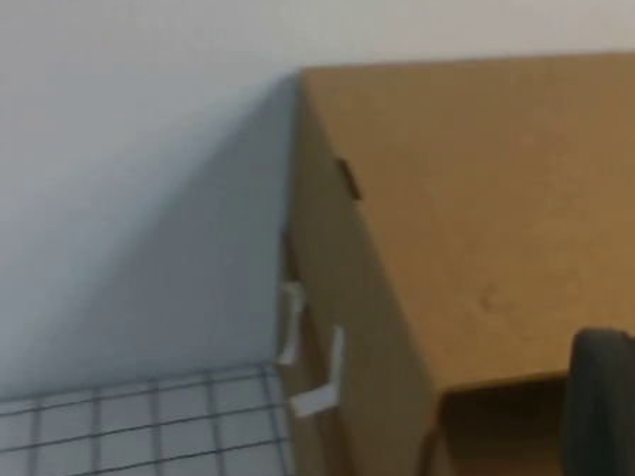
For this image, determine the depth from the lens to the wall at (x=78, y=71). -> Approximately 22.6 in.
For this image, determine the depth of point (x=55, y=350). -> Approximately 27.9 in.
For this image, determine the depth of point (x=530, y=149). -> Approximately 21.1 in.
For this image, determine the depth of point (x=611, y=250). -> Approximately 17.7 in.
